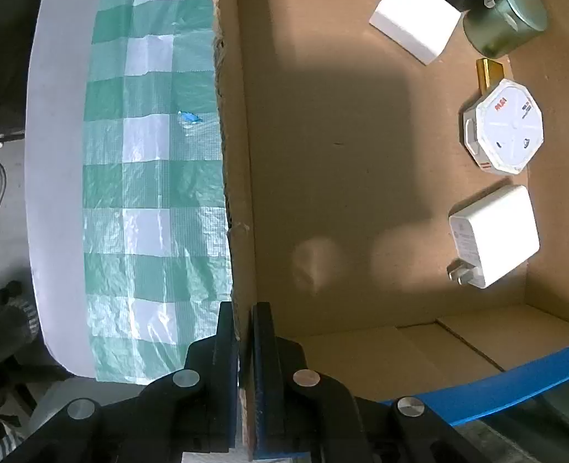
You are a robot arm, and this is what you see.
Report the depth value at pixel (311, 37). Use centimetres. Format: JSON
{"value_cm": 20}

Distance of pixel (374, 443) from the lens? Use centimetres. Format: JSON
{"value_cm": 7}

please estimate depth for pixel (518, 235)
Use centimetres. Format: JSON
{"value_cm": 19}

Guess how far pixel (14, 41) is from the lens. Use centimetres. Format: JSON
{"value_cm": 48}

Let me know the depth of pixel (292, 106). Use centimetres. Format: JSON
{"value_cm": 20}

